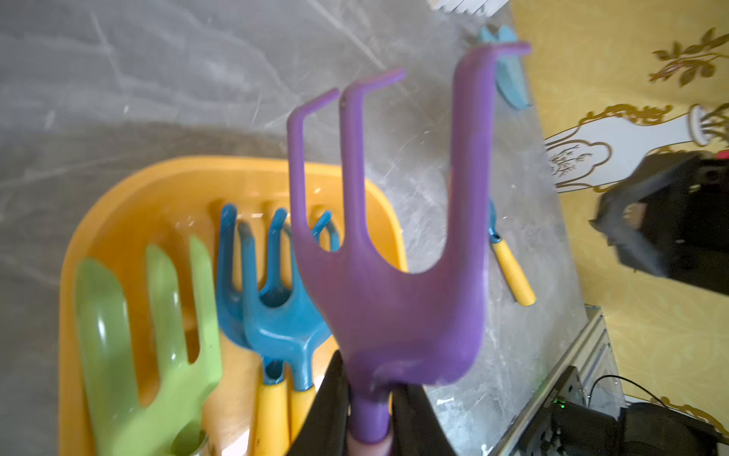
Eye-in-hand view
Which object lies further away from the lens, the surface at [267, 136] or the surface at [430, 56]? surface at [430, 56]
The surface at [211, 65] is how far from the camera? Answer in cm. Roughly is fine. Just the number. 19
Estimate the distance between the camera and the surface at [518, 277]. Answer in cm. Roughly is fine. Just the number. 36
Tell me how far it is between the surface at [94, 341] and the surface at [211, 65]. Answer in cm. Roughly is fine. Just the number. 18
Out of the surface at [88, 119] and the surface at [94, 341], which is closer in? surface at [94, 341]
What distance is the surface at [562, 201] from the camera at? Answer in cm. Roughly is fine. Just the number. 59
How far are the surface at [562, 201] and the surface at [518, 277] from each other? Answer in cm. Roughly is fine. Just the number. 36
The surface at [430, 56] is how far from the surface at [267, 136]? Answer in cm. Roughly is fine. Just the number. 27
